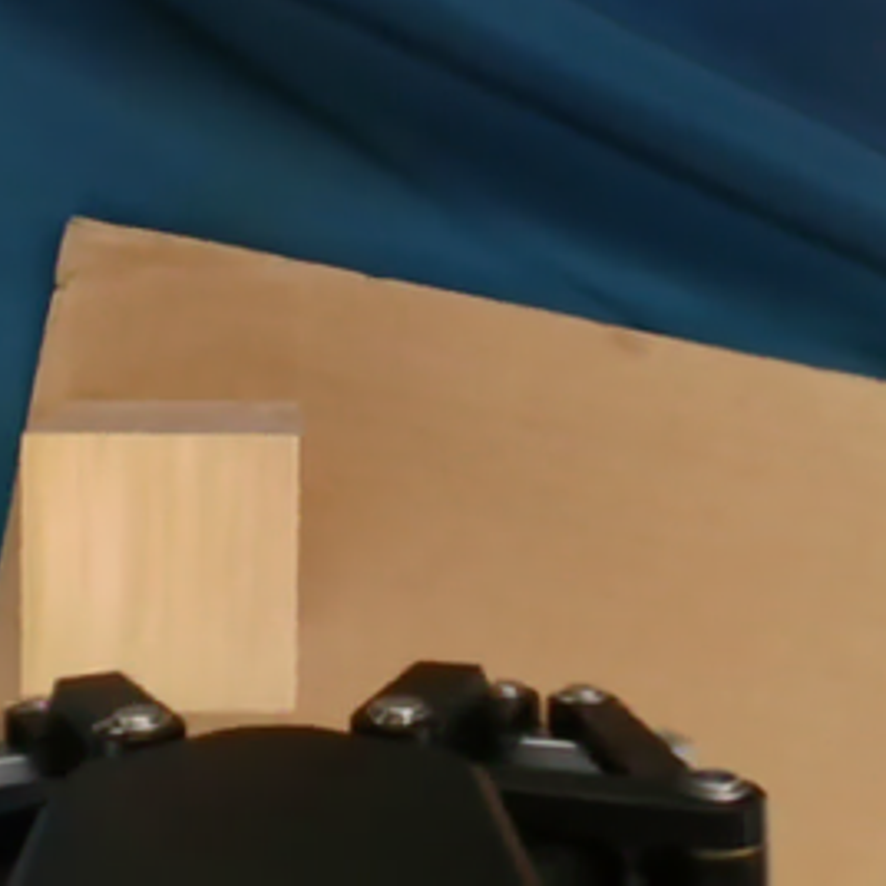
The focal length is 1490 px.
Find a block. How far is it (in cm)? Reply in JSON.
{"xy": [157, 504], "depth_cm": 31.7}
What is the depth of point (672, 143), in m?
0.346
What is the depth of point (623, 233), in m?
0.375
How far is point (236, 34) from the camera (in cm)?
36.8
